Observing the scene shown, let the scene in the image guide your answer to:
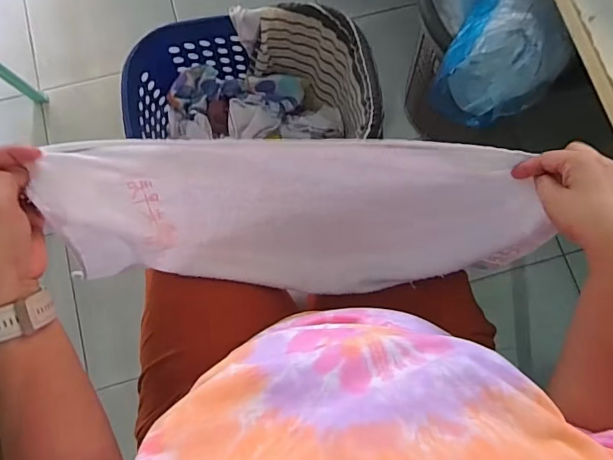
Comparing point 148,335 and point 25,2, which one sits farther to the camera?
point 25,2

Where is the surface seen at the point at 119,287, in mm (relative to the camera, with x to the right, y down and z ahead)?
(-451, 138, 1094)

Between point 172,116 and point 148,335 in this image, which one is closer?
point 148,335

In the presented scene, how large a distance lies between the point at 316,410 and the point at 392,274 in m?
0.29

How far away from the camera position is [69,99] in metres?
1.20

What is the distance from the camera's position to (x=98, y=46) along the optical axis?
120.0 centimetres

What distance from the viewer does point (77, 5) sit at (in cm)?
117.8

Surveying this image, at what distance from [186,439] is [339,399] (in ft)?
0.35

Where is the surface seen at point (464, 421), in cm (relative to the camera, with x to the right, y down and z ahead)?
(10.4, 12.6, 29.9)

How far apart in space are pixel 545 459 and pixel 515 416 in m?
0.03

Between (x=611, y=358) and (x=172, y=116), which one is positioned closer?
(x=611, y=358)

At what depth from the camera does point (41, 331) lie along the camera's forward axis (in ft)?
1.26

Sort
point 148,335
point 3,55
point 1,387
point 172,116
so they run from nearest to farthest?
point 1,387 < point 148,335 < point 172,116 < point 3,55

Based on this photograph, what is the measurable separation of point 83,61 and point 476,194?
3.693 feet

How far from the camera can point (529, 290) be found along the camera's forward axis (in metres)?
1.10

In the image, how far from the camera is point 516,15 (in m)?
0.65

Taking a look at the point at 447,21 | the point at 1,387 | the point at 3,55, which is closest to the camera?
the point at 1,387

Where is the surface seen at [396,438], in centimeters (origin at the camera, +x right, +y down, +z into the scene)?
(5.6, 13.0, 28.3)

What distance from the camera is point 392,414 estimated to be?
0.30 metres

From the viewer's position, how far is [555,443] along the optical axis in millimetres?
290

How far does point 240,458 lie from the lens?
0.28 metres

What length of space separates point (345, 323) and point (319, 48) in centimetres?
67.9

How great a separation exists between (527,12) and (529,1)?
21mm
